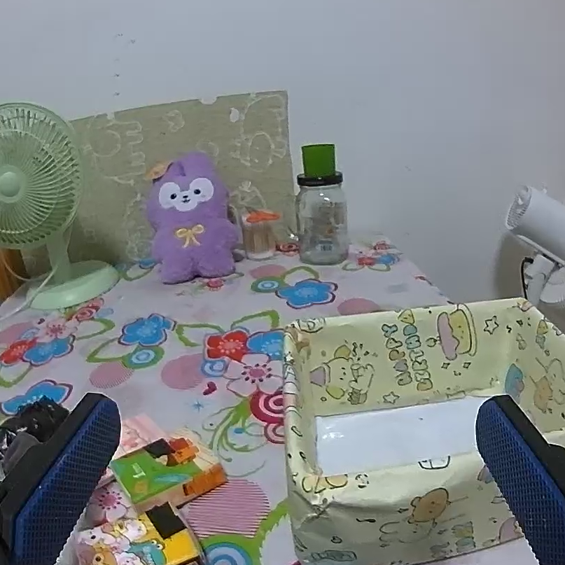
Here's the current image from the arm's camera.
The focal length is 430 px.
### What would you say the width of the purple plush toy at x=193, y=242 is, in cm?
12.9 cm

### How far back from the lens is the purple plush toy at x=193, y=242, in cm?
65.6 cm

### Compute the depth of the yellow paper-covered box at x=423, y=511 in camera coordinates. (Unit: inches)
6.9 in

